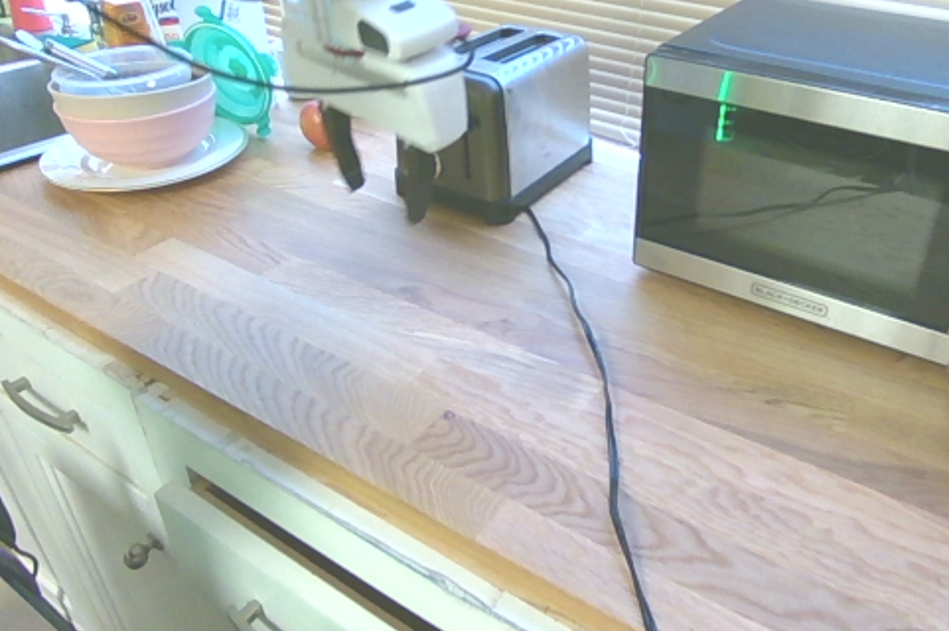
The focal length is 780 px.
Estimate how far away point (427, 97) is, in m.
0.587
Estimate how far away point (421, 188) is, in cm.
68.1
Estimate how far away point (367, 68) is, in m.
0.629
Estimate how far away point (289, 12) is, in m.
0.661
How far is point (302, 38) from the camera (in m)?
0.669
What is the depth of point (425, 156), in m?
0.661
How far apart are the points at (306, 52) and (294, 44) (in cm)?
1.4
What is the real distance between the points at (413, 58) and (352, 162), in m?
0.185
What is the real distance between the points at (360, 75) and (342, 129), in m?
0.086
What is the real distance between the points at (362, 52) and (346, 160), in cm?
14.3
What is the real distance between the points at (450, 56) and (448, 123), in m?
0.051
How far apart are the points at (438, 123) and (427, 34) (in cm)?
6.7
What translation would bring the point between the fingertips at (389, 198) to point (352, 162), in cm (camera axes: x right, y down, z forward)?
-3.5, -3.3, 0.1
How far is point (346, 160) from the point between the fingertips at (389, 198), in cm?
5.3
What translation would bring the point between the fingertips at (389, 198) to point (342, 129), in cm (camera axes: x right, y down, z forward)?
-3.8, -6.2, -2.3
